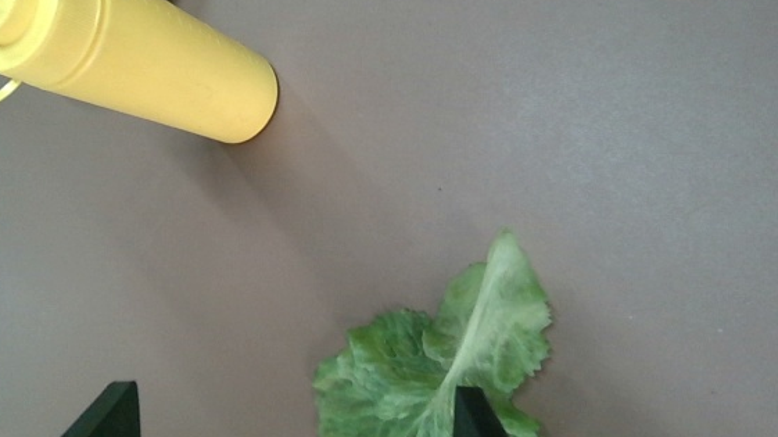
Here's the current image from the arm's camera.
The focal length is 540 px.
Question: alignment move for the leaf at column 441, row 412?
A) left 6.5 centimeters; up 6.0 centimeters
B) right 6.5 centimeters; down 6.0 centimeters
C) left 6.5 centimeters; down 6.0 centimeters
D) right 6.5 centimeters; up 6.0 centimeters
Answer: B)

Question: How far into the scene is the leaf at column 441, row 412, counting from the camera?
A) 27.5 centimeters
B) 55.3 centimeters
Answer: A)

